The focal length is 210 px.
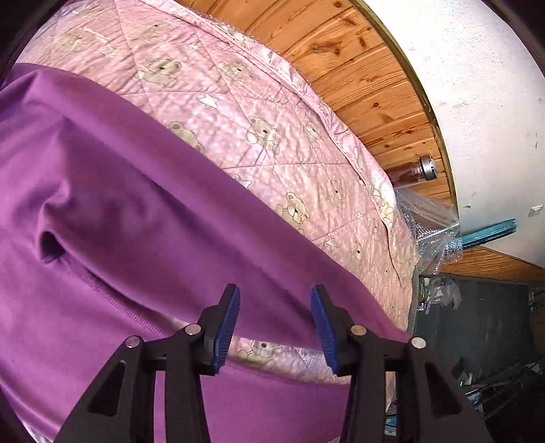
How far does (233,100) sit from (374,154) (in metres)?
0.424

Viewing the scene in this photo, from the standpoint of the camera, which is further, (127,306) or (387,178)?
(387,178)

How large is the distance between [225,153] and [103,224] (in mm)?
155

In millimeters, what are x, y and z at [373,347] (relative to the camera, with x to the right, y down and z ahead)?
(37, 42, 63)

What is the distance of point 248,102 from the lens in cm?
25.9

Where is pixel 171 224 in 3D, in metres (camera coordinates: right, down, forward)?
(-0.091, -0.009, 0.168)

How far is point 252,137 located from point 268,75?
15.9 centimetres

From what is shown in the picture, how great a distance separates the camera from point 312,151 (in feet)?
1.112

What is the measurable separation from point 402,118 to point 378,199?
216 millimetres

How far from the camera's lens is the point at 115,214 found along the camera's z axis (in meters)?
0.134

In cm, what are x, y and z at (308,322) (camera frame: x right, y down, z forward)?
(4.4, 11.3, 25.2)

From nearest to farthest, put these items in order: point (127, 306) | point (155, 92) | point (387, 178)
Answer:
point (127, 306)
point (155, 92)
point (387, 178)

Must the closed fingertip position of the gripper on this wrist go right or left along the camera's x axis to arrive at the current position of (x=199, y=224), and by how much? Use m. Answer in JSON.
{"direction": "left", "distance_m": 0.067}

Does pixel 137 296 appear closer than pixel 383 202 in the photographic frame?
Yes

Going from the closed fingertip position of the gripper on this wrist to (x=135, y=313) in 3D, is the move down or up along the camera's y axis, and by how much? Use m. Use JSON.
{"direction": "down", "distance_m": 0.030}

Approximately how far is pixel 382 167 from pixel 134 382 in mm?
648

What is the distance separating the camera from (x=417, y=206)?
2.038ft

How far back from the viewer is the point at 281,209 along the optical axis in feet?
0.887

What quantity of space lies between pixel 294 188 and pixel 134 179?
20.8 cm

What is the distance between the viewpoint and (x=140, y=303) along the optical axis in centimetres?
14.0

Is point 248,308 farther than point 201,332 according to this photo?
Yes

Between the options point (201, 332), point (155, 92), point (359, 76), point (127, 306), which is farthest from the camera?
point (359, 76)

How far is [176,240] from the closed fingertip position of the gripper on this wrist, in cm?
9.9

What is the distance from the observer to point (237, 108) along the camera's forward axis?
0.803 ft

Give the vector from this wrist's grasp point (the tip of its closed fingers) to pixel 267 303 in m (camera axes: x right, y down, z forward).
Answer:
(-0.007, 0.041, 0.092)

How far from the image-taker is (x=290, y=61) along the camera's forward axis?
0.308 metres

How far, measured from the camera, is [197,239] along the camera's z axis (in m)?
0.181
